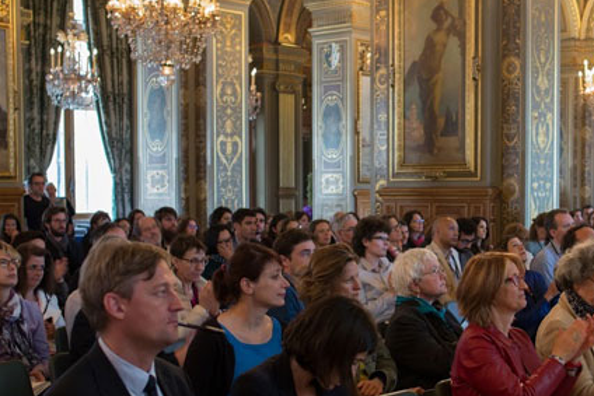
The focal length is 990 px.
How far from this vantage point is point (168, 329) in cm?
239

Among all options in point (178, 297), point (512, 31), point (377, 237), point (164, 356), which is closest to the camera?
point (178, 297)

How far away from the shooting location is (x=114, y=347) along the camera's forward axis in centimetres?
236

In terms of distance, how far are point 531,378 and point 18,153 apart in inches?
369

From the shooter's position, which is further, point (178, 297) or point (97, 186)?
point (97, 186)

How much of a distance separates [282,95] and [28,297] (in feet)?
53.5

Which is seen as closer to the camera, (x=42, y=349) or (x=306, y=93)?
(x=42, y=349)

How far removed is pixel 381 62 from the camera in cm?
1085

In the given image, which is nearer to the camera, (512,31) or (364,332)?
(364,332)

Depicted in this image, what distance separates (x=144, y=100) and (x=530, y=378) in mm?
11197

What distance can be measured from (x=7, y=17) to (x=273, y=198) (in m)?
10.3

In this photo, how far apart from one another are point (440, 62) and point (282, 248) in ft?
17.3

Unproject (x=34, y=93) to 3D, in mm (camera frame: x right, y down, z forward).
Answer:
(-4759, -1896, 19239)

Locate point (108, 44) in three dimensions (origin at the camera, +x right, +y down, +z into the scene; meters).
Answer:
(-3.52, -2.90, 19.78)

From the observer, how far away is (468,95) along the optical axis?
10.0 m

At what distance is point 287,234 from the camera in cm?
549

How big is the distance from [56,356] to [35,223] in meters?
6.89

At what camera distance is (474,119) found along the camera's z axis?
9979 millimetres

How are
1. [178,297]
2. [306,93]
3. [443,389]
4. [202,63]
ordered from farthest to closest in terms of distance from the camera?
1. [306,93]
2. [202,63]
3. [443,389]
4. [178,297]

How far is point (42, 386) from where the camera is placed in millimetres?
4346

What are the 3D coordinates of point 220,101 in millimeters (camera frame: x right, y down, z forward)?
(-971, -1250, 13339)

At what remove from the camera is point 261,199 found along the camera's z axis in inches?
843

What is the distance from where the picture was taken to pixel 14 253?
473 cm
